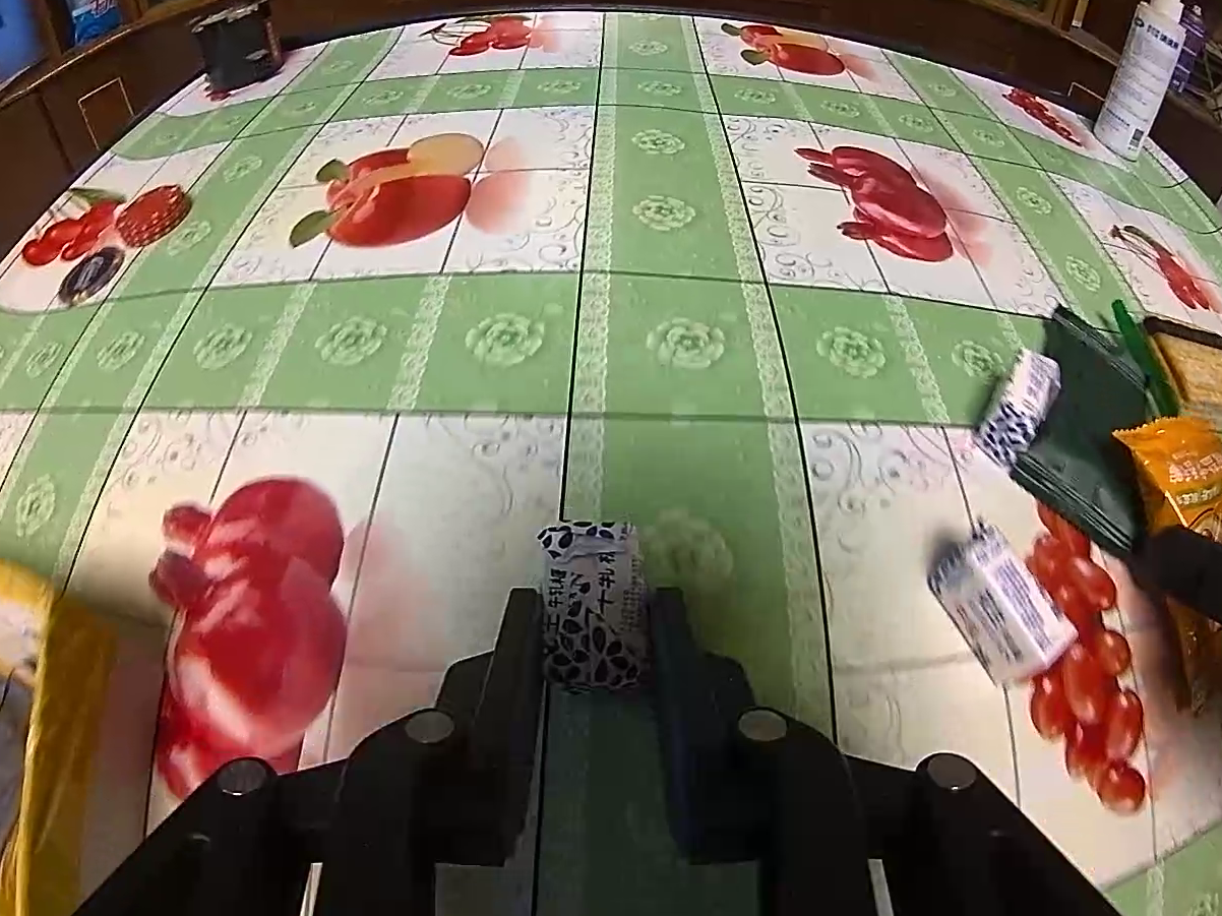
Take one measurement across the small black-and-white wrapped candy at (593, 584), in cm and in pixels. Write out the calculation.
True span ≈ 3.4 cm
Edges: (589, 522), (601, 690)
Span in pixels = √((601 − 589)² + (690 − 522)²) = 168 px
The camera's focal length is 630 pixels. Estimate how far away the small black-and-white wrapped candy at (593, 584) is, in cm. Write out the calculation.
Depth = focal length × true span ÷ span in pixels = 630 × 3.4 ÷ 168 = 12.8 cm
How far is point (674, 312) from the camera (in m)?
0.187
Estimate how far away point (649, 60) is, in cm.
31.9
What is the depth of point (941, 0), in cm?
78.4
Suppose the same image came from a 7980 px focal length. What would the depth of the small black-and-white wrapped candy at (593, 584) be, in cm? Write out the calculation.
Depth = focal length × true span ÷ span in pixels = 7980 × 3.4 ÷ 168 = 161.5 cm
